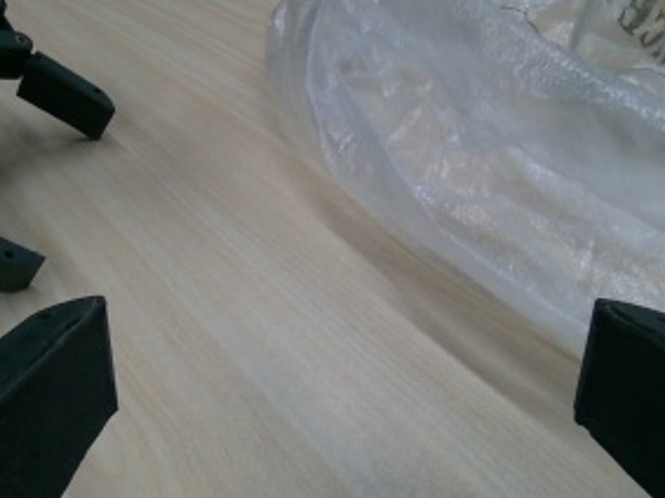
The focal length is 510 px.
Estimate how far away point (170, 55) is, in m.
0.301
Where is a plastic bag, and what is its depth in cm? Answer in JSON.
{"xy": [407, 73], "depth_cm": 19.1}
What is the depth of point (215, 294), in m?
0.189
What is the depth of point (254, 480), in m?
0.146
